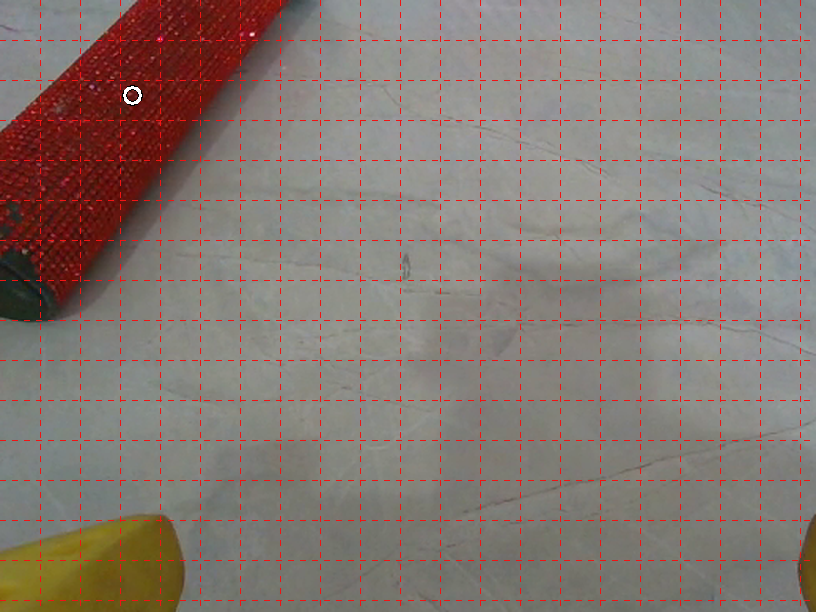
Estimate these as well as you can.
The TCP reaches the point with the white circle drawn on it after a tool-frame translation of 0.113 m left, 0.050 m up and 0.139 m forward.
